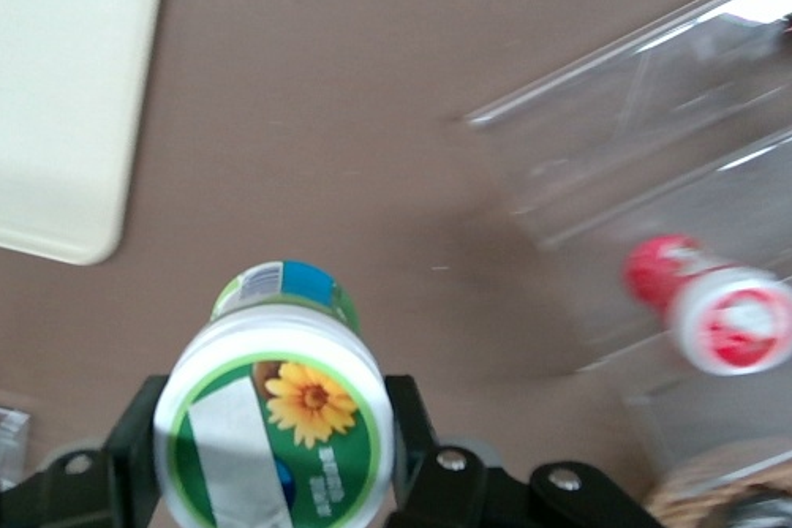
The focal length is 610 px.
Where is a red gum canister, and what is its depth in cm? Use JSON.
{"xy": [732, 316], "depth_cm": 31.0}
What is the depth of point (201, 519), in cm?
13.3
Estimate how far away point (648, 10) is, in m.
0.444
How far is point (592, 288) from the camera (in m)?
0.492
